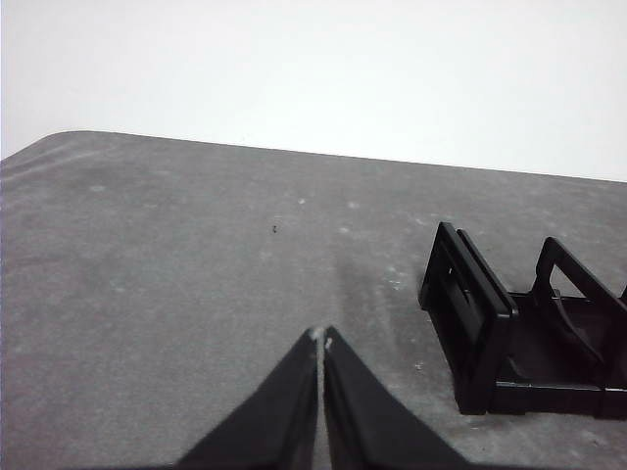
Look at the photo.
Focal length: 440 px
depth of the surface at (x=251, y=421): 78 mm
the surface at (x=490, y=436) camera range: 268 mm
camera depth of the surface at (x=475, y=311): 292 mm
